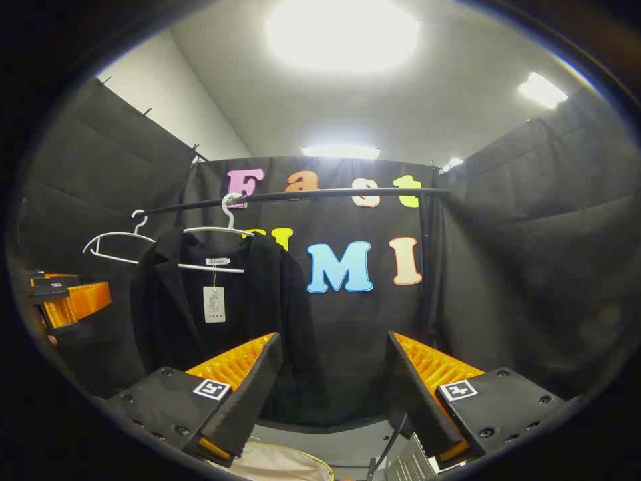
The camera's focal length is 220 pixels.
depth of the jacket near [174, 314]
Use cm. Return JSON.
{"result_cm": 30.3}

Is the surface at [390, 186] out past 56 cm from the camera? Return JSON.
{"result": true}

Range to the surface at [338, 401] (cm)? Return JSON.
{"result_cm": 86.8}

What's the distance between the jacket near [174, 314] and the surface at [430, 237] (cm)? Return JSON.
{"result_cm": 127.0}

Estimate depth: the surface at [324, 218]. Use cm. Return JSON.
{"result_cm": 123.0}

